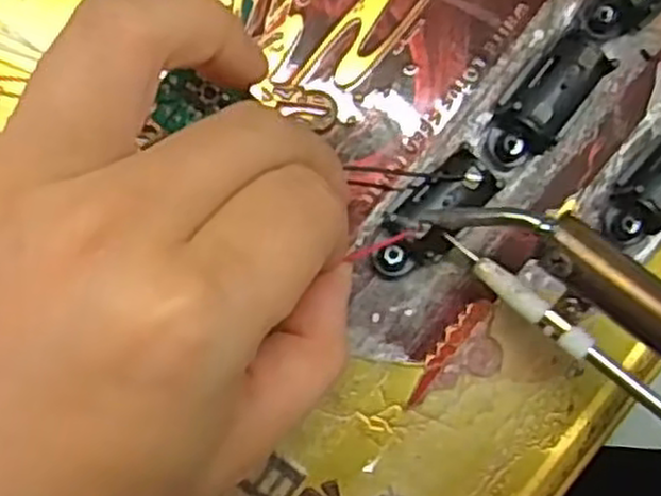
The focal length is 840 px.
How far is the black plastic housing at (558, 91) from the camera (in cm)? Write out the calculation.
Opposite edges: (599, 44), (492, 162)
Actual size ≈ 3.9 cm
Apparent size = √((599 − 492)² + (162 − 44)²) = 159 px
Distance from the camera = focal length × actual size ÷ apparent size = 840 × 3.9 ÷ 159 = 20.6 cm
